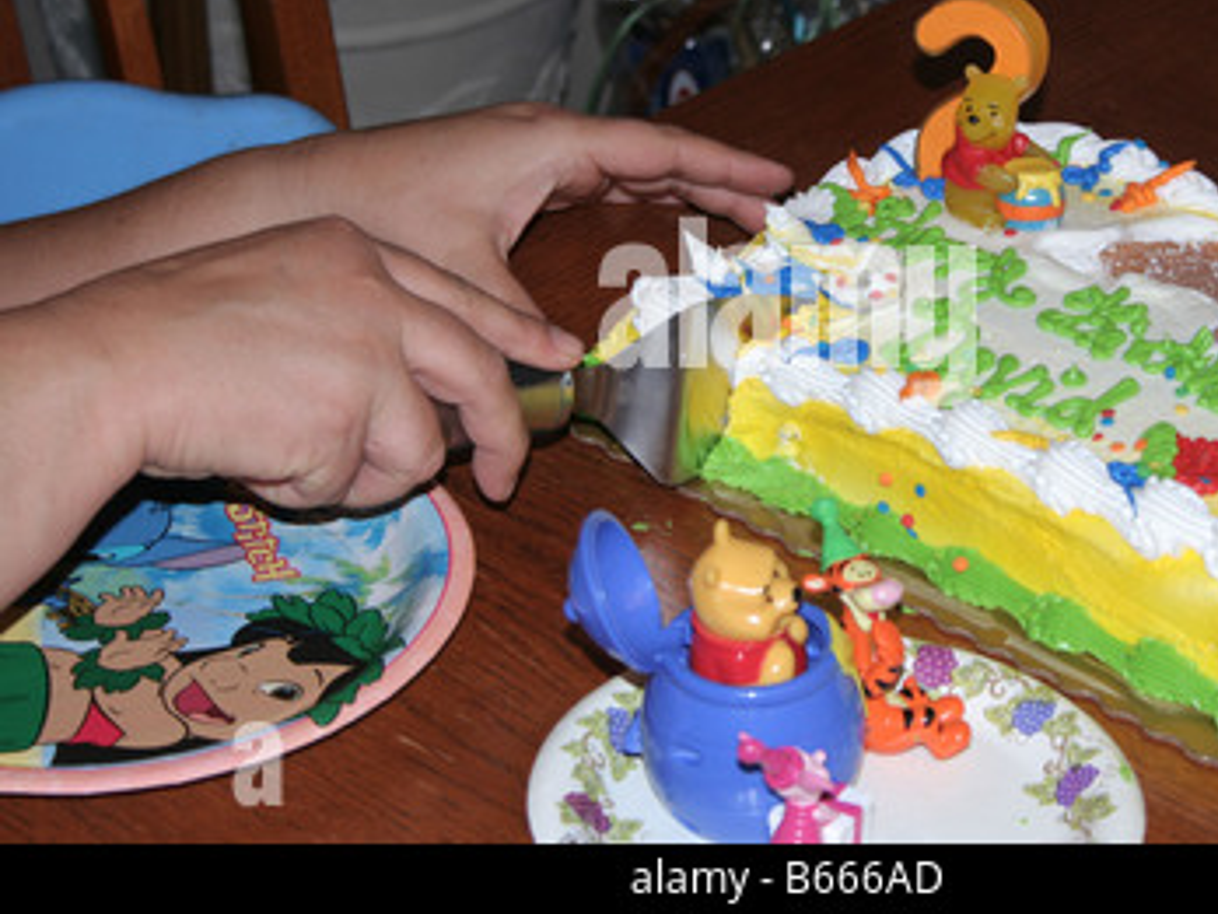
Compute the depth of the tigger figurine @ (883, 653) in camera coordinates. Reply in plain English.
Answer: The tigger figurine @ (883, 653) is at a depth of 93.1 cm.
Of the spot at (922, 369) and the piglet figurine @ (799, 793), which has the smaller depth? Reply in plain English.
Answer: For the spot at (922, 369) versus the piglet figurine @ (799, 793), closer to the camera is the piglet figurine @ (799, 793).
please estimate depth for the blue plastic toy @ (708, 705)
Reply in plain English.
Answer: The distance between the lens and the blue plastic toy @ (708, 705) is 88.3 cm.
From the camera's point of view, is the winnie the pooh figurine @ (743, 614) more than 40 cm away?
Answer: Yes
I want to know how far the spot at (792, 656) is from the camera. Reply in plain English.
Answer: Along the camera's viewing axis, the spot at (792, 656) is 88.9 cm out.
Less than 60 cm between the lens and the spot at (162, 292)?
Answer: No
